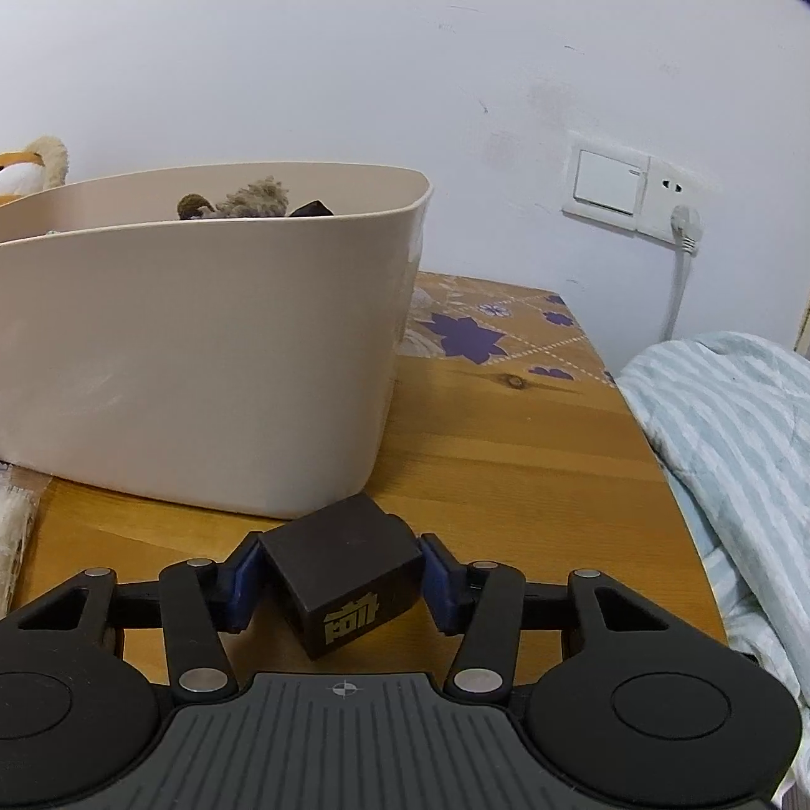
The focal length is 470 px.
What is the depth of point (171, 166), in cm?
42.2
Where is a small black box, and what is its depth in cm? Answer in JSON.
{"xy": [347, 564], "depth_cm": 11.7}
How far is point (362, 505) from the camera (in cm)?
13.7
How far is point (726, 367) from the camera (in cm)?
29.7
